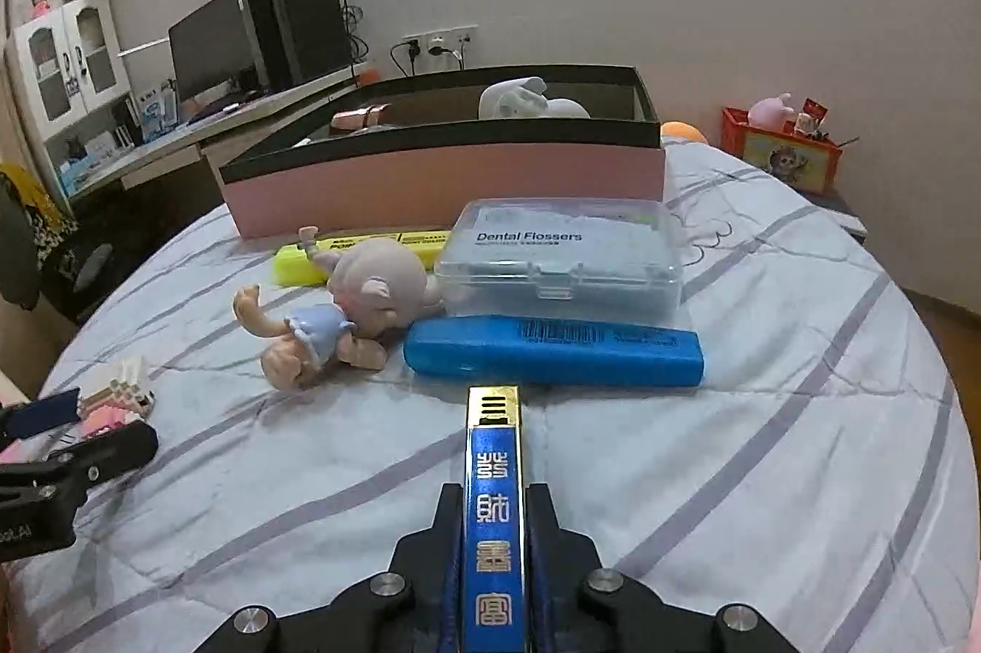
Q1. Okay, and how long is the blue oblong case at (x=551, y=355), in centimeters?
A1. 10cm.

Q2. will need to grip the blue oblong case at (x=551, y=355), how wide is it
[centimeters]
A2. 2cm.

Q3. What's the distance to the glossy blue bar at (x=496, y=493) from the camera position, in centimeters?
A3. 11cm.

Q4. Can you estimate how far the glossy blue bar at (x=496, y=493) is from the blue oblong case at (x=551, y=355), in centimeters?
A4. 5cm.

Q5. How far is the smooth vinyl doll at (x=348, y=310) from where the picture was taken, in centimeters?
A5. 16cm.

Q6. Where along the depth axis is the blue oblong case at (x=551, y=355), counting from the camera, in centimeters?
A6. 14cm.

